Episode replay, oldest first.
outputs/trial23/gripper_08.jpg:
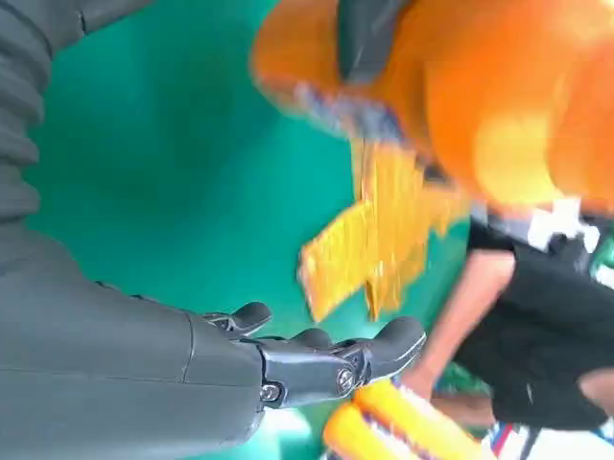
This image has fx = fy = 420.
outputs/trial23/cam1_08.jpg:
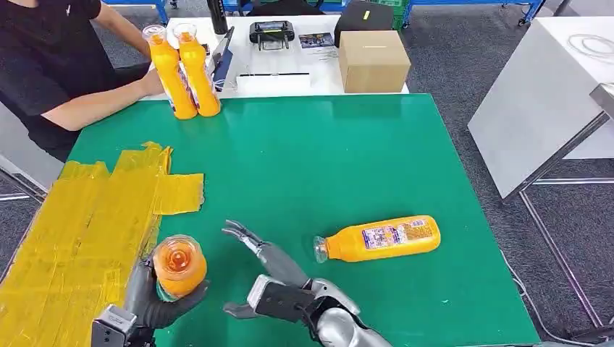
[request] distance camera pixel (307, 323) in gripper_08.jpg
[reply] 48.3 centimetres
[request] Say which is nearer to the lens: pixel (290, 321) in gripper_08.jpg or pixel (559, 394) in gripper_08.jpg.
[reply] Pixel (290, 321) in gripper_08.jpg
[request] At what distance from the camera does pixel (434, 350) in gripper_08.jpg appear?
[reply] 84.1 centimetres
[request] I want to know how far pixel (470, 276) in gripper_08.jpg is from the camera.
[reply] 82.8 centimetres
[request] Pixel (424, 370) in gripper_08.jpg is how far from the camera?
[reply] 84.4 centimetres
